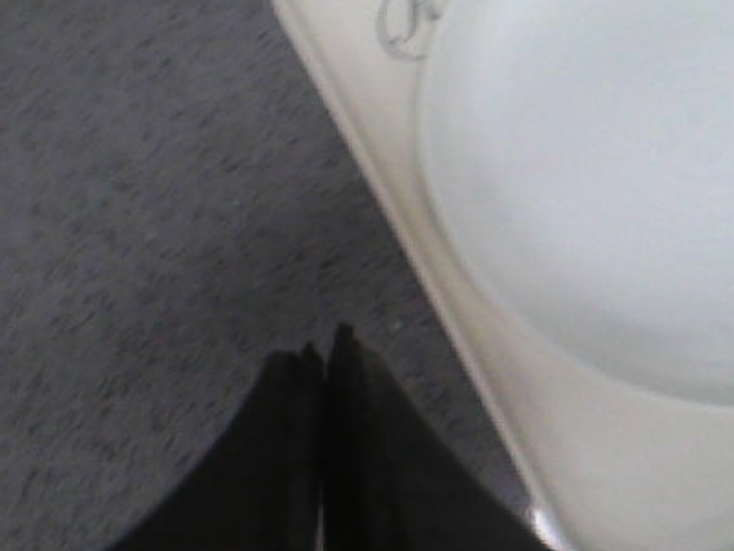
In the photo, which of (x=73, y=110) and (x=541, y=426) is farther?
(x=73, y=110)

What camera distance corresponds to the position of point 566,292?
305 mm

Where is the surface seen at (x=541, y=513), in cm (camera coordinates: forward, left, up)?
(29.3, -5.5, -7.5)

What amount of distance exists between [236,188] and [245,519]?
25.7 cm

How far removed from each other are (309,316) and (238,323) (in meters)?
0.03

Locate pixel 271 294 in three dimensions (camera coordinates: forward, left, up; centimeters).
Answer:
(32.1, 3.4, -0.7)

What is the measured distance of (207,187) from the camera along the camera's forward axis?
0.33 m

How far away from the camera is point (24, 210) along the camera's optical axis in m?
0.34

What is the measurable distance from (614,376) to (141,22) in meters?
0.22

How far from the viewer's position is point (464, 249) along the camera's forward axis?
0.974ft

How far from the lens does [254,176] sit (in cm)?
32.7

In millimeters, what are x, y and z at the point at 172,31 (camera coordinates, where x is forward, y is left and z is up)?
(338, 75, 94)

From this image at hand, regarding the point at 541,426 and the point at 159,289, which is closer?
the point at 541,426

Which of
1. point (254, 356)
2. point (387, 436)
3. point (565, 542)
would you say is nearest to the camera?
point (387, 436)

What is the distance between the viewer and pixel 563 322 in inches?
11.95

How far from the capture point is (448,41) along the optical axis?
30.8cm

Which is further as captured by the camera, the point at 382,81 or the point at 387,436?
the point at 382,81

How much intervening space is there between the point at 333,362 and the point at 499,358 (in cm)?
18.8

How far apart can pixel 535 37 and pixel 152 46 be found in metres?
0.14

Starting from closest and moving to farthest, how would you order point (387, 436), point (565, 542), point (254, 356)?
1. point (387, 436)
2. point (565, 542)
3. point (254, 356)

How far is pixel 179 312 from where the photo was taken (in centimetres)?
32.5

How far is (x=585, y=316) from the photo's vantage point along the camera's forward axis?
303 millimetres

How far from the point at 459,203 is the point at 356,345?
0.609 feet
